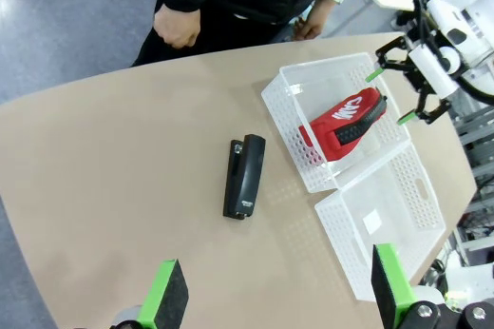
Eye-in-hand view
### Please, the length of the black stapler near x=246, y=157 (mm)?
118

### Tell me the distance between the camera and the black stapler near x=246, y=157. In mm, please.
469

